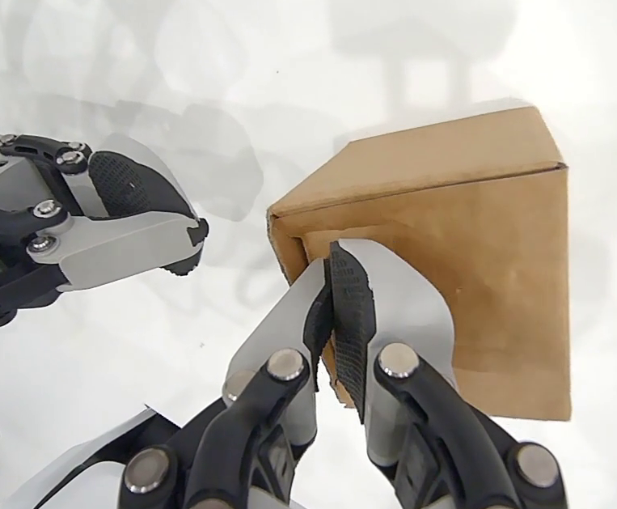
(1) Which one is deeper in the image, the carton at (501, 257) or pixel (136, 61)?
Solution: Pixel (136, 61) is deeper.
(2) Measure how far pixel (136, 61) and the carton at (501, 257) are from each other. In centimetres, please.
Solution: roughly 20.1 centimetres
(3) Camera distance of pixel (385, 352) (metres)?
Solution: It's roughly 0.078 metres from the lens.
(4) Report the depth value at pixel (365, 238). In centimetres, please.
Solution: Pixel (365, 238) sits about 11.3 centimetres away.
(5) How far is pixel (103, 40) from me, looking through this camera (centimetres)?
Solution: Looks like 20.8 centimetres.
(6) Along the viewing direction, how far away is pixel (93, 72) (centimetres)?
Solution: That's 22.1 centimetres.
